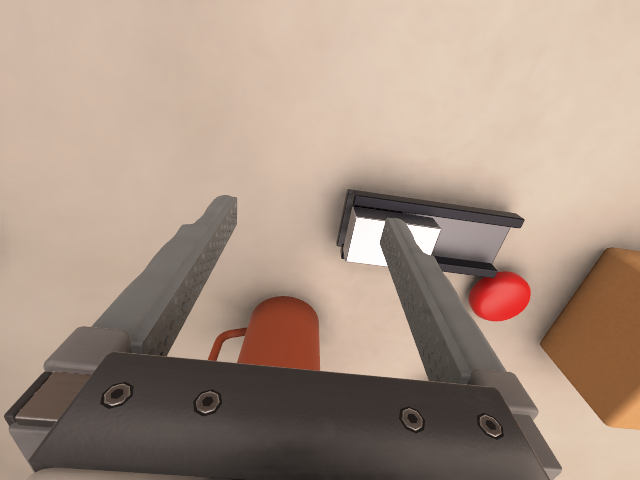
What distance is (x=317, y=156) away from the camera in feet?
1.083

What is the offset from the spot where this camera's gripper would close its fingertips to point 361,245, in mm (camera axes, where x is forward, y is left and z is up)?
(145, -48, -16)

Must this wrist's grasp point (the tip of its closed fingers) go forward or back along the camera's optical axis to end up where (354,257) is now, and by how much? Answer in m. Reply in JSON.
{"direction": "forward", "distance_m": 0.152}

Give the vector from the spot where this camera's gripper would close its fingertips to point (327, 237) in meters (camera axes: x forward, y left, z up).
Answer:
(0.210, -0.014, -0.008)

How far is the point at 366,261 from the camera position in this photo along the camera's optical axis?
32.2 cm

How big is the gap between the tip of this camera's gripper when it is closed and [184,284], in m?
0.084

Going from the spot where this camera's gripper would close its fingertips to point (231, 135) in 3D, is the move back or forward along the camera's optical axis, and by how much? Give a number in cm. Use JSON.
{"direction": "forward", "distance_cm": 15.1}

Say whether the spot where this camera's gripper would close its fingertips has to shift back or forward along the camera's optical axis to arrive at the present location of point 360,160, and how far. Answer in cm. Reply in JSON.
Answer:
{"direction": "forward", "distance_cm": 16.5}

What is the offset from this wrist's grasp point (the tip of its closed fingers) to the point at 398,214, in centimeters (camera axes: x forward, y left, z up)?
(15.2, -8.8, 1.6)

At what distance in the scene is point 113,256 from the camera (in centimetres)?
39.0

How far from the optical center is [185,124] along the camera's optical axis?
1.029 ft

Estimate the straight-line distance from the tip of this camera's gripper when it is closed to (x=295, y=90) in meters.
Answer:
0.191

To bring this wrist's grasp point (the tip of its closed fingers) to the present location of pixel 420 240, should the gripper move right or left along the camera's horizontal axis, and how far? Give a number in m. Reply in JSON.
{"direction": "right", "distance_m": 0.108}

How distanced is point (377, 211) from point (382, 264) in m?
0.057

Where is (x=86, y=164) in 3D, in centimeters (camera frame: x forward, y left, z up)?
(33.3, 25.7, 8.3)

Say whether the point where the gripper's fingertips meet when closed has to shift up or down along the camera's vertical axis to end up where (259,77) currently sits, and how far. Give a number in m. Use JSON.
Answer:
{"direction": "up", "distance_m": 0.147}

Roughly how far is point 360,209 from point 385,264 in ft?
0.214

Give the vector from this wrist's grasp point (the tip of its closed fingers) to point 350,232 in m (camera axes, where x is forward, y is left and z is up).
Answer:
(0.143, -0.036, -0.003)

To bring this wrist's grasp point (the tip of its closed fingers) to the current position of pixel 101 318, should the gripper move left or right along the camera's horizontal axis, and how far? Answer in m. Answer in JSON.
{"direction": "left", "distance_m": 0.051}

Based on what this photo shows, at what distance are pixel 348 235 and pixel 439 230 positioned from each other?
9.2cm
